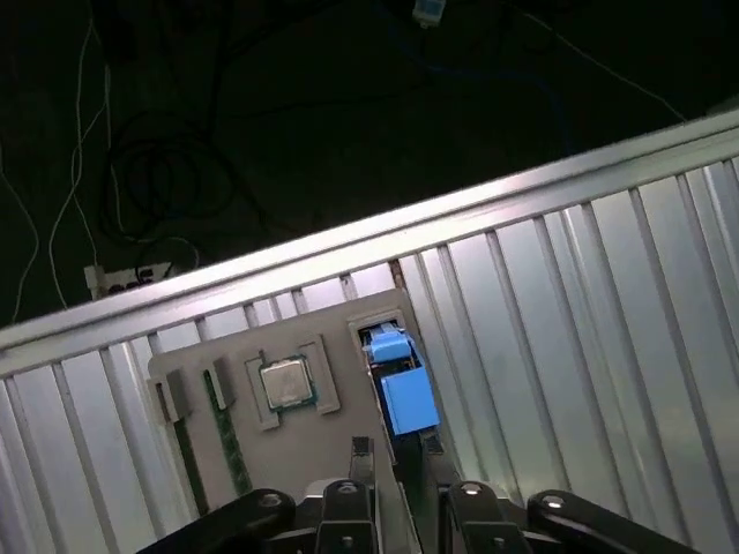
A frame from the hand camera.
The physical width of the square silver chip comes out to 0.03 meters.
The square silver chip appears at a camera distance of 0.34 meters.
